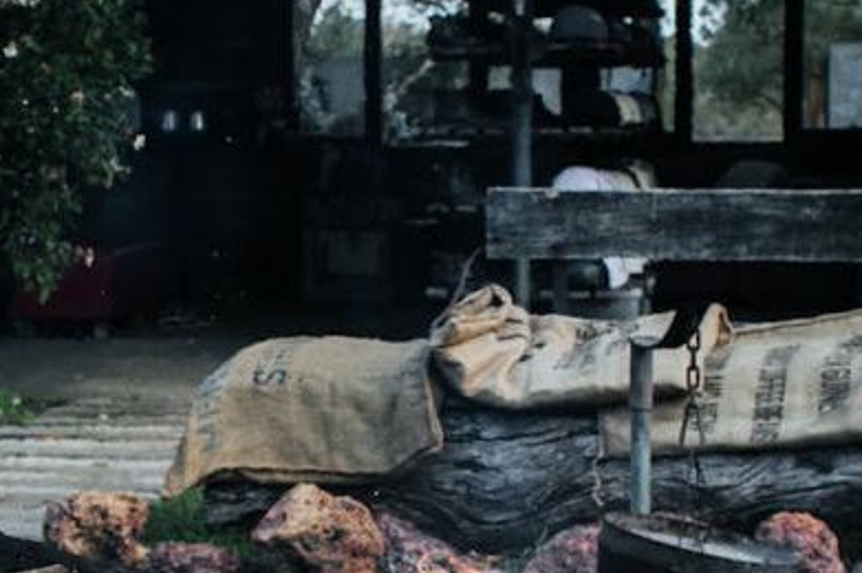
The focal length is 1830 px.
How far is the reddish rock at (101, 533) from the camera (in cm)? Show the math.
Opposite edges: (41, 528), (144, 528)
True size ~ 37.6 cm
Size in the image = 144 - 41 = 103 px
Depth = focal length * true size / size in the image = 1830 * 37.6 / 103 = 668.0 cm
